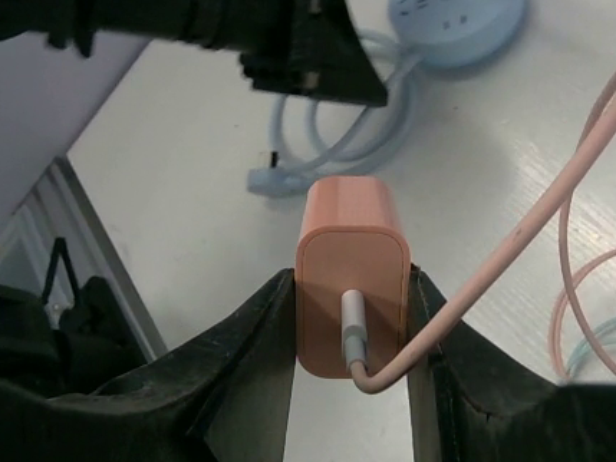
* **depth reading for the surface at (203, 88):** 60.0 centimeters
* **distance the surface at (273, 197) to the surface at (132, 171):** 20.9 centimeters
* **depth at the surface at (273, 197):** 50.2 centimeters
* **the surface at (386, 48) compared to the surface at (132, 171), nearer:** the surface at (386, 48)
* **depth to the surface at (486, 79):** 40.8 centimeters
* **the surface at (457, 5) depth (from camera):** 39.5 centimeters
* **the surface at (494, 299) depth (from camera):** 36.4 centimeters
